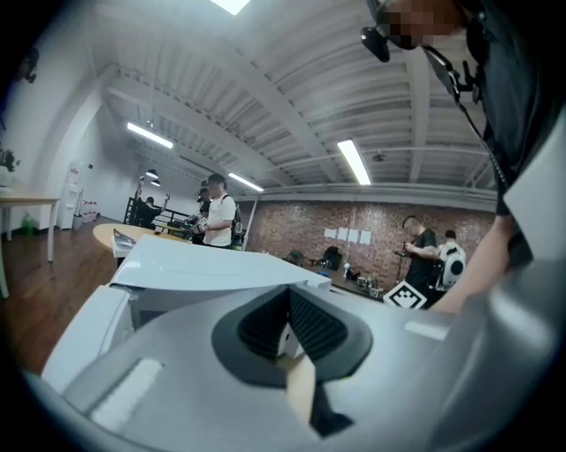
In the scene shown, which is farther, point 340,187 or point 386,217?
point 340,187

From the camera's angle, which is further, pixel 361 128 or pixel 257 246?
pixel 257 246

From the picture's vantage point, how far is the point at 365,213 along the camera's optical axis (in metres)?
2.63

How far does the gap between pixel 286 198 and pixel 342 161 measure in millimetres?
2150

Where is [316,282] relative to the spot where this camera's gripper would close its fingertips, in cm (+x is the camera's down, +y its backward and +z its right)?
(8.3, -16.7, 6.5)

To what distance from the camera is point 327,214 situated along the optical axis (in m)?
3.21

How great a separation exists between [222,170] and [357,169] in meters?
3.79

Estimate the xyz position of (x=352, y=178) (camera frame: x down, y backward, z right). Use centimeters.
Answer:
(-104.5, -296.3, 169.2)

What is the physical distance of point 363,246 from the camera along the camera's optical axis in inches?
98.08

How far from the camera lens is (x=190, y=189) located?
4058 millimetres

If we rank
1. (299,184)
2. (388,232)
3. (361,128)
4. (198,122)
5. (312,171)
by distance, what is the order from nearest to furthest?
1. (361,128)
2. (198,122)
3. (388,232)
4. (312,171)
5. (299,184)

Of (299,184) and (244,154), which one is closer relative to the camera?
(244,154)

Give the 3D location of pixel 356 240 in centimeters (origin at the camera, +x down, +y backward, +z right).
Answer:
(41.1, -260.0, 156.2)

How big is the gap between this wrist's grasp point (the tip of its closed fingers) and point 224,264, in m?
0.19

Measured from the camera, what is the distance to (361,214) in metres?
2.68

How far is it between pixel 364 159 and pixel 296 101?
1605 mm

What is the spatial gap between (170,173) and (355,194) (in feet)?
18.24

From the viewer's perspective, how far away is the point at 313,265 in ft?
9.18

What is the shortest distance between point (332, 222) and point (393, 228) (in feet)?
4.46

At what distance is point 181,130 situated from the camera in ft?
7.33

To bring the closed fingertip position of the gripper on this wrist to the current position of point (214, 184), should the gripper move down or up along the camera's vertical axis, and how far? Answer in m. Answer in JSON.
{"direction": "up", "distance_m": 0.447}

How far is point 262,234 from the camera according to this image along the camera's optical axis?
14.668 ft

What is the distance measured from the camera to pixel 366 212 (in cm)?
262.1

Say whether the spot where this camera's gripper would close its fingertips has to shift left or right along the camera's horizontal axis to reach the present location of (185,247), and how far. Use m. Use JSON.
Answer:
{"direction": "left", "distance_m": 0.237}

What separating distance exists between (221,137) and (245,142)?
1.762ft

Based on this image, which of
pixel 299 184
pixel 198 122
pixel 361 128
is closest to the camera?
pixel 361 128

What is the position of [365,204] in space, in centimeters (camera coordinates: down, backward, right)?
(-37.7, -266.8, 182.9)
